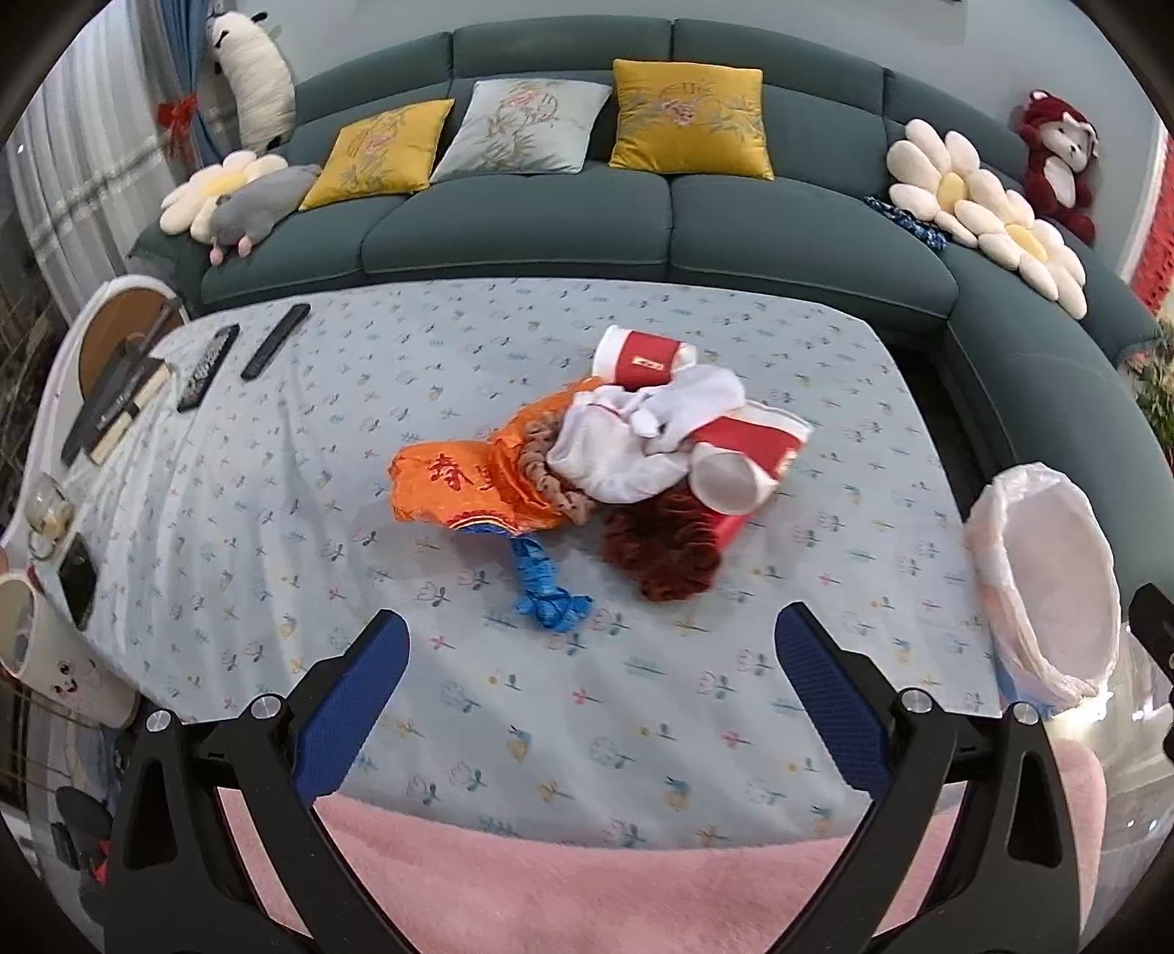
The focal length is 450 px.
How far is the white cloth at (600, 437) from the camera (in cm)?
30.5
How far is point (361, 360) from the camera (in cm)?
45.9
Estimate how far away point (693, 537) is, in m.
0.280
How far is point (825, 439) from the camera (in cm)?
37.0
